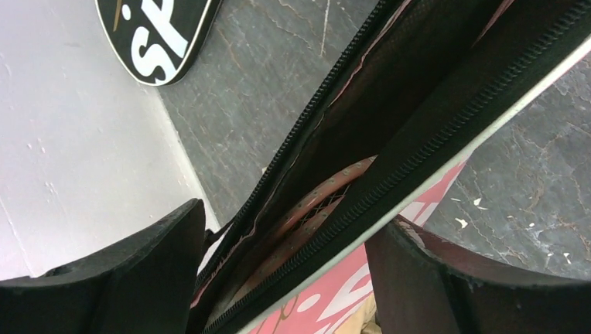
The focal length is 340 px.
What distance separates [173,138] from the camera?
54.3cm

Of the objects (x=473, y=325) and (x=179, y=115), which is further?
(x=179, y=115)

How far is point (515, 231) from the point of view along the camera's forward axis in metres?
0.285

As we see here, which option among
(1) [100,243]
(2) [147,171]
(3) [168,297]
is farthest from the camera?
(2) [147,171]

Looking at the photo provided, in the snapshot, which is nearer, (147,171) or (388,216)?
(388,216)

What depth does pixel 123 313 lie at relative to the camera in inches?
2.85

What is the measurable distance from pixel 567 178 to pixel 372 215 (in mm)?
236

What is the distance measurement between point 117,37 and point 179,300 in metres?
0.524

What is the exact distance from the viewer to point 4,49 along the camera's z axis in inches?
16.71

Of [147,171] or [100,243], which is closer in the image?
[100,243]

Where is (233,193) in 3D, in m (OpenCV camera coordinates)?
(-0.092, 0.039, 0.492)

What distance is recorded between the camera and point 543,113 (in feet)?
0.819

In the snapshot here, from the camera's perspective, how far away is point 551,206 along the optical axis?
264 mm

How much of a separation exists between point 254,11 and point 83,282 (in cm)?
37.1

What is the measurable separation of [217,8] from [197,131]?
0.180 metres

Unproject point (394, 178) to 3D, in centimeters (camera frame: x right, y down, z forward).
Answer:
(2.9, 0.3, 9.8)

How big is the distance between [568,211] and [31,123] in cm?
58.3

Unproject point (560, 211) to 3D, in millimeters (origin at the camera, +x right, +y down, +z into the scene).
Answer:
(205, 34, 262)

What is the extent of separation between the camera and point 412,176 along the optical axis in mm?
96

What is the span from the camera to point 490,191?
0.287 m

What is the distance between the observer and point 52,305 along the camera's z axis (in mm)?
50

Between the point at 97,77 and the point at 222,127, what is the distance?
22.1 cm

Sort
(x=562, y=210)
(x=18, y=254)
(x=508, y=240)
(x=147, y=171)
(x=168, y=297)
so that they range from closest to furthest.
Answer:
(x=168, y=297)
(x=562, y=210)
(x=508, y=240)
(x=18, y=254)
(x=147, y=171)
